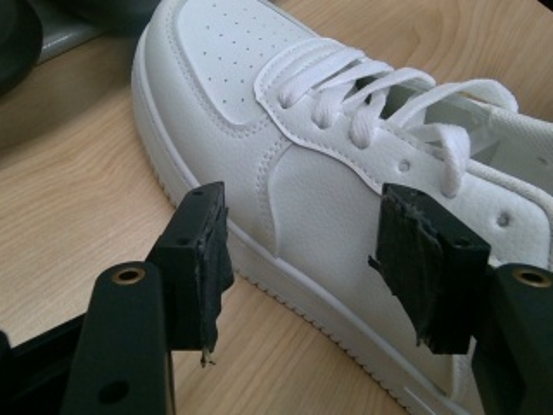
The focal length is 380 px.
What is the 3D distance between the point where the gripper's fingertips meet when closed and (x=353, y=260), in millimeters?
34

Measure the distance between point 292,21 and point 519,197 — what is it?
0.13m

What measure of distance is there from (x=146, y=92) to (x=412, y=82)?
0.11 m

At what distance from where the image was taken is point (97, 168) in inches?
6.97

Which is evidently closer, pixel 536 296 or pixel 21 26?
pixel 536 296

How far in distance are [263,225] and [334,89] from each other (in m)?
0.06

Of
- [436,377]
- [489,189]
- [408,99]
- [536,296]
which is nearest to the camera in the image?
[536,296]

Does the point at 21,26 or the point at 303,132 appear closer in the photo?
the point at 303,132

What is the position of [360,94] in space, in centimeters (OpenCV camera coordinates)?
(3.0, -4.1, 13.7)

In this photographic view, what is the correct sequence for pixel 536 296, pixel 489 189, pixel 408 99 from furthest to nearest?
pixel 408 99 → pixel 489 189 → pixel 536 296

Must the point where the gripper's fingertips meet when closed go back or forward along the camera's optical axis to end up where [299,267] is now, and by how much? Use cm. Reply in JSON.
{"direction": "forward", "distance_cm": 3.8}

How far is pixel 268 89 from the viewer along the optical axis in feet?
0.47

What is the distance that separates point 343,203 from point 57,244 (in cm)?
12.0

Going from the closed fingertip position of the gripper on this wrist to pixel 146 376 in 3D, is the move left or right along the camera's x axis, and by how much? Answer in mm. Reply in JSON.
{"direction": "left", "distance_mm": 25}

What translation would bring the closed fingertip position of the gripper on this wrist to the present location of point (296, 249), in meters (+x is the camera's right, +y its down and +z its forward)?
(0.001, 0.015, 0.036)

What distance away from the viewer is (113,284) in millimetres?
68

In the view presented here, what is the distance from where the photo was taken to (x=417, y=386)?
0.473 feet

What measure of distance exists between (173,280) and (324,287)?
8.7cm

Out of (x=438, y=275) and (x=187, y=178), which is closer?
(x=438, y=275)

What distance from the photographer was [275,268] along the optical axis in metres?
0.16

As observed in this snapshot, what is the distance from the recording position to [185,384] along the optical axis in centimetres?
14.8

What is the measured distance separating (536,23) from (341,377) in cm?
41.6

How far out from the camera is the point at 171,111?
157 millimetres

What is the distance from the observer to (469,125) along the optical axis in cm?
13.9

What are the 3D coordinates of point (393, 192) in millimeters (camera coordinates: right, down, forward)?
(30, -4, 97)

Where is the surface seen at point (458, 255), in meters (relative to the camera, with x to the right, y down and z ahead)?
(0.034, 0.009, 0.071)

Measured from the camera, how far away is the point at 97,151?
0.594ft
